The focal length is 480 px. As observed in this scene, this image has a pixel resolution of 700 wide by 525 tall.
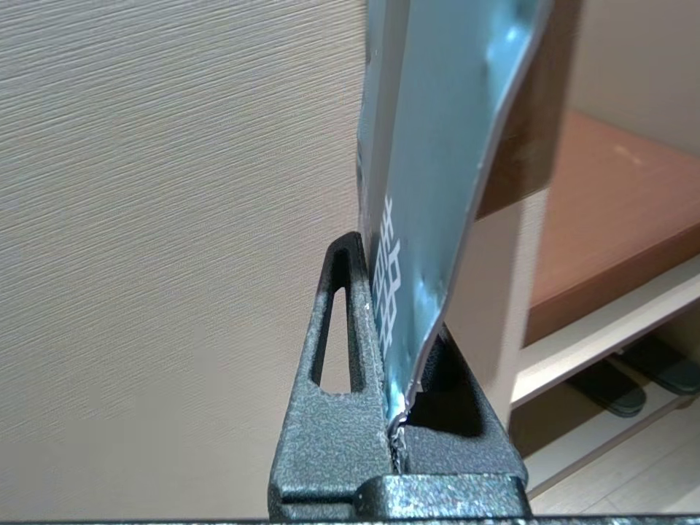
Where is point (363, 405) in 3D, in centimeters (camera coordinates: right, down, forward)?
(0.2, 2.5, 8.2)

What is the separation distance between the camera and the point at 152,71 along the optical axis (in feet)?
0.44

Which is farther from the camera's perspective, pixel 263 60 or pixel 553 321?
pixel 553 321

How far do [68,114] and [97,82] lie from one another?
12 mm

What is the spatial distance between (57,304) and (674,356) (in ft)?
3.79

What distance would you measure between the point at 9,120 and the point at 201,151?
0.174 ft

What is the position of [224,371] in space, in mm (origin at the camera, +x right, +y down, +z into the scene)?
(-56, 48, 208)

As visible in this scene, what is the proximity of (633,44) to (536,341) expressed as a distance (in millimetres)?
581

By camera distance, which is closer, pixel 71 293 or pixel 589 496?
pixel 71 293

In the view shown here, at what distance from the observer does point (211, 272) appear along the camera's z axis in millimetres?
179

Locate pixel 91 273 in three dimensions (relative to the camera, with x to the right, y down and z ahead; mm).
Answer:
(-87, 4, 155)

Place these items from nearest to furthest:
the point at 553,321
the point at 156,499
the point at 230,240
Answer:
1. the point at 230,240
2. the point at 156,499
3. the point at 553,321

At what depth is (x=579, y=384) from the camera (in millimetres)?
990

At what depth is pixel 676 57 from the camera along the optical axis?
0.81 m

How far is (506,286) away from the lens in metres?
0.29

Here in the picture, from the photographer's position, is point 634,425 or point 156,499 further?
point 634,425

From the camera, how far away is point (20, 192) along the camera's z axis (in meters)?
0.13

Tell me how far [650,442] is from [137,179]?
113.6 centimetres

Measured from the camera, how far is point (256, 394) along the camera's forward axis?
0.23 m

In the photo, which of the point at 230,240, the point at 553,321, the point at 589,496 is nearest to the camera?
the point at 230,240

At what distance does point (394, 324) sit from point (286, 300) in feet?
0.41

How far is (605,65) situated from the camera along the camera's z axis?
3.026 ft

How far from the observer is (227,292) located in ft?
0.61
